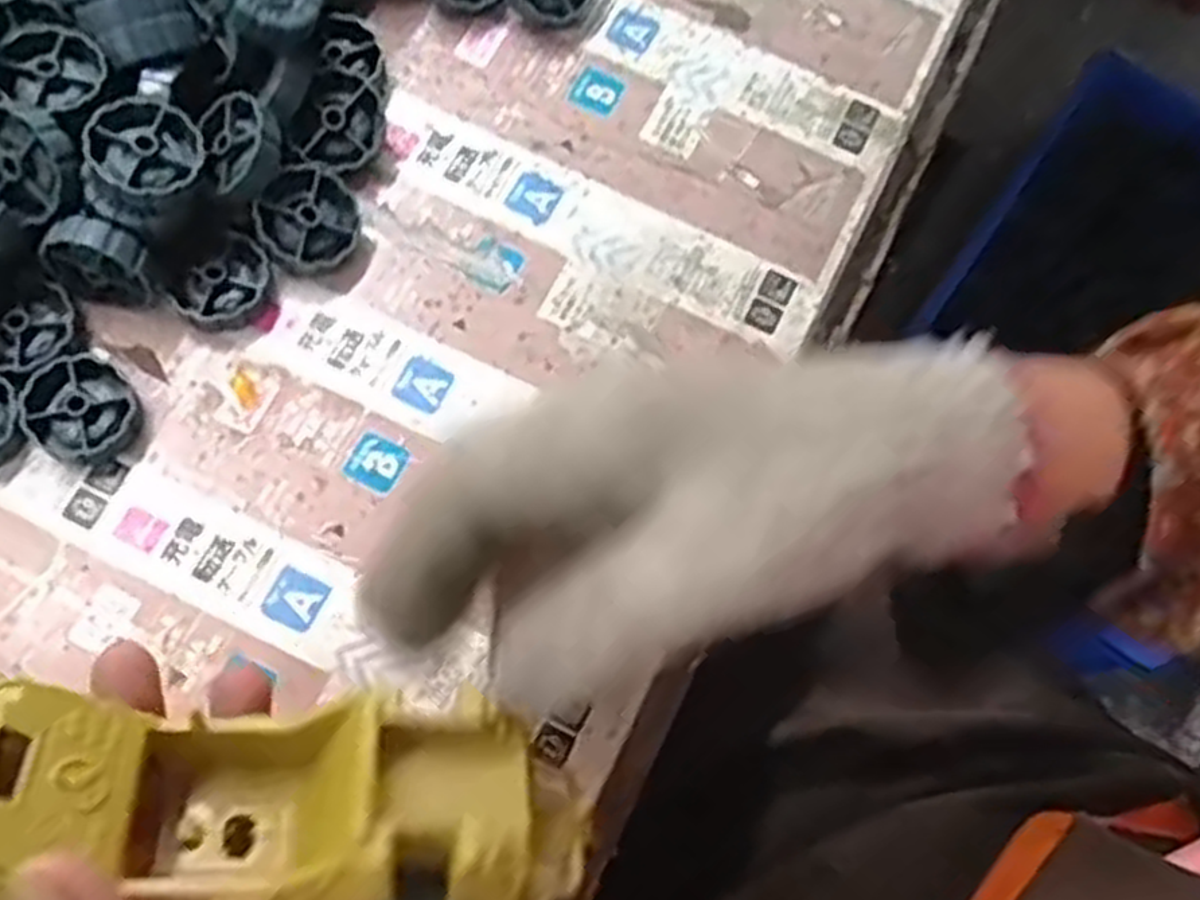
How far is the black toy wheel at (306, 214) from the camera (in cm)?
39.0
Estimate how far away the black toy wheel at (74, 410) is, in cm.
37.1
